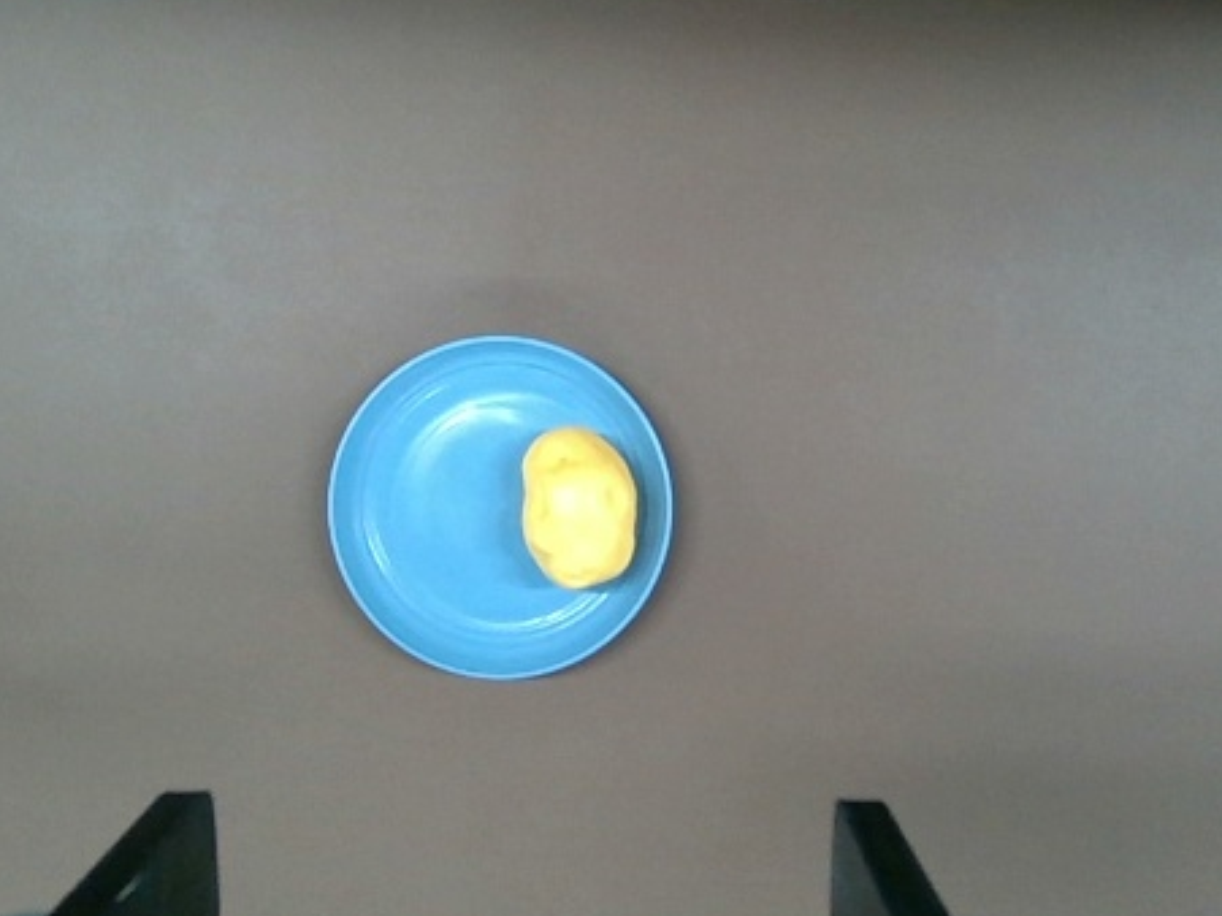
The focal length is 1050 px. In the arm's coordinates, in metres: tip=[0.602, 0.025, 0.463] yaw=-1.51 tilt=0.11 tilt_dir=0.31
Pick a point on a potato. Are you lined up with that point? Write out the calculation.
Potato: at (578, 505)
Spot straight below the gripper: (596, 552)
Offset right in the picture ≈ -0.009 m
Offset up in the picture ≈ 0.025 m
Picture right, in the arm's axes = (cos(yaw), sin(yaw)) = (cos(-1.51), sin(-1.51)) = (0.061, -0.998)
Picture up, in the arm's axes = (-sin(yaw), cos(yaw)) = (0.998, 0.061)
Move = offset right × picture right + offset up × picture up = -0.009 × (0.061, -0.998) + 0.025 × (0.998, 0.061) = (0.024, 0.011) m
Goal = tip + move = (0.602, 0.025) + (0.024, 0.011) = (0.626, 0.036) m
Distance to move = √(0.024² + 0.011²) = 0.026 m
Lined up (within 0.02 m)? 0.026 ≥ 0.02, so no
